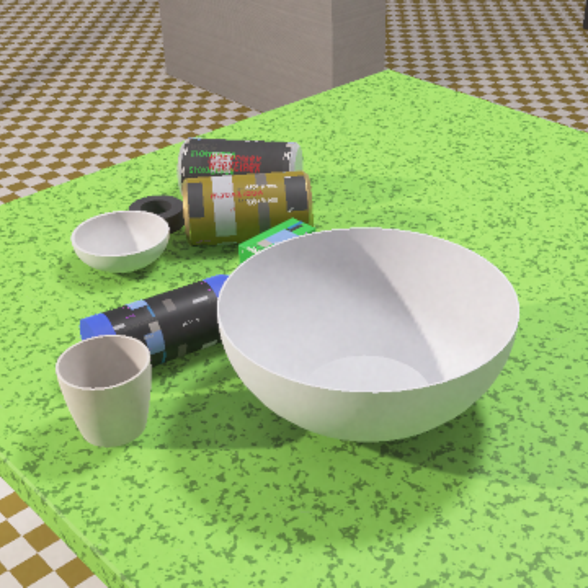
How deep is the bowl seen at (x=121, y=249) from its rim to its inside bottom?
3 cm
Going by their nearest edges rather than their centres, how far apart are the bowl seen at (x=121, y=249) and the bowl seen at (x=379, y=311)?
16 cm
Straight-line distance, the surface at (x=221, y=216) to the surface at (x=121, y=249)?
11 cm
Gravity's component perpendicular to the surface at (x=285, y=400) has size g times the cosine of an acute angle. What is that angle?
75°
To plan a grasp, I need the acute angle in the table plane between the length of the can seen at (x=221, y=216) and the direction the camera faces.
85°
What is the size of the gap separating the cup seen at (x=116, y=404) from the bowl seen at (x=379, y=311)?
5 cm
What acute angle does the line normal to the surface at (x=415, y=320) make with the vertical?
44°
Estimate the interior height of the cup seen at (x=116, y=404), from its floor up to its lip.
6 cm
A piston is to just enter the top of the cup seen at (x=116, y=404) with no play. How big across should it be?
6 cm
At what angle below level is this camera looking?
32°
